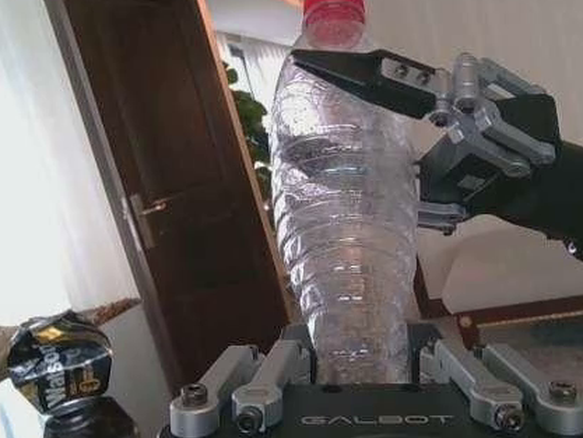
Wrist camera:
<question>Distance of point <383, 3> from the lens? Tell me briefly.</question>
<answer>Somewhere near 2.50 m.</answer>
<question>Distance of point <455, 248> from the lens? Tell me briefly.</question>
<answer>Somewhere near 2.56 m.</answer>
<question>Distance of point <30, 258> from the lens? Tell me briefly.</question>
<answer>Somewhere near 3.09 m.</answer>
<question>Distance of point <88, 55> from the lens? Tell me briefly.</question>
<answer>Somewhere near 2.29 m.</answer>
<question>Distance of point <32, 248> from the lens? Tell me briefly.</question>
<answer>Somewhere near 3.11 m.</answer>
<question>Distance of point <214, 86> from the lens? Tell me briefly.</question>
<answer>Somewhere near 2.92 m.</answer>
